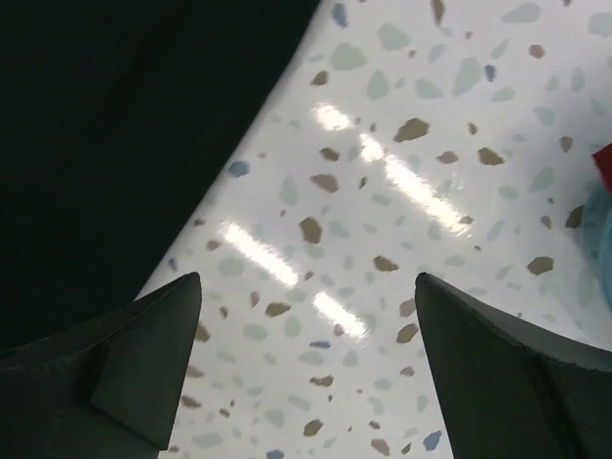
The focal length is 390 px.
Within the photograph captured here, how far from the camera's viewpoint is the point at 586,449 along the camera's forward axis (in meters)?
0.060

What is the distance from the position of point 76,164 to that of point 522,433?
0.318 metres

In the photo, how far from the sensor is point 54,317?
323 mm

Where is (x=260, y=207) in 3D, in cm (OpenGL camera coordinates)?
(-3.4, 1.7, -29.3)

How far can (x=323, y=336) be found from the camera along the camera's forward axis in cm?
31.2

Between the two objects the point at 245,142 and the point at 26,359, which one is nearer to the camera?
the point at 26,359

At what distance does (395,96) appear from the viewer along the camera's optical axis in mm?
269

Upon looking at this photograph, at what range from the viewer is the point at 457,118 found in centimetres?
26.8

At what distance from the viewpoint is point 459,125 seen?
0.269m

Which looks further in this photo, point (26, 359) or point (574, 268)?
point (574, 268)

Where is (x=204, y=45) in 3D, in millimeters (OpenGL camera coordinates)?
(-70, 127, -267)

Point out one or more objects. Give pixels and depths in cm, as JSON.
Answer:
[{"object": "black cloth", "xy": [107, 123], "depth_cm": 28.2}]

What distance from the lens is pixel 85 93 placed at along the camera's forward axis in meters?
0.280

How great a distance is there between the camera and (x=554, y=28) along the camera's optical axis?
0.826 feet

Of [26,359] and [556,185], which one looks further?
[556,185]

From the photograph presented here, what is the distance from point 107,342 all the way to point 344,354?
25.5 centimetres

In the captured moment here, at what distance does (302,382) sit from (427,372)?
0.339 ft

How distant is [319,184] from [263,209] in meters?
0.046
